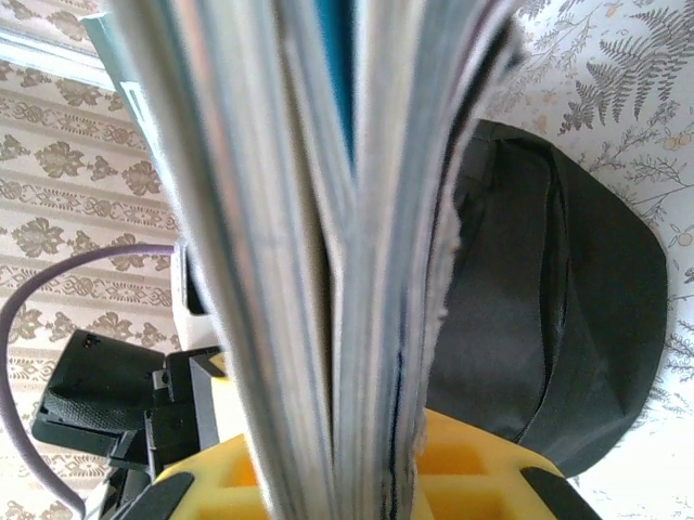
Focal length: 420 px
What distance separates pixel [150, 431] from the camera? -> 20.0 cm
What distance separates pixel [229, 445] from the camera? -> 7.1 cm
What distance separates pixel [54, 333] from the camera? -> 68.1 cm
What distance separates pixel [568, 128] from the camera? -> 41.5 cm
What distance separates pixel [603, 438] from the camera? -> 30.1 cm
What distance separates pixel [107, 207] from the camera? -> 74.6 cm
